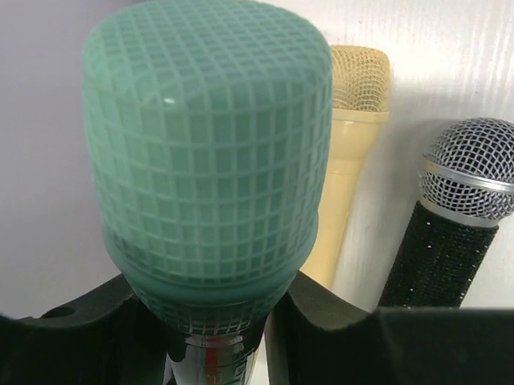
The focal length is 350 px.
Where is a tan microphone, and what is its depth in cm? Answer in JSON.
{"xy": [360, 67], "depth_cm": 16.9}
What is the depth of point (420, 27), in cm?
18.7
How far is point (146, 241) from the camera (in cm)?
6.5
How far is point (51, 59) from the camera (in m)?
0.20
